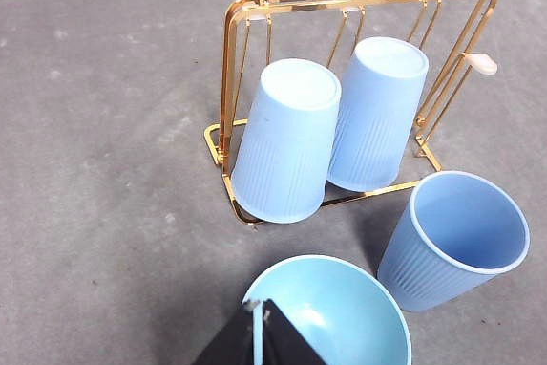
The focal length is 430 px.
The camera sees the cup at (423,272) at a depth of 0.314 m.
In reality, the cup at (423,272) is 0.083 m wide.
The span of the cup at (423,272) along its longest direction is 0.116 m.
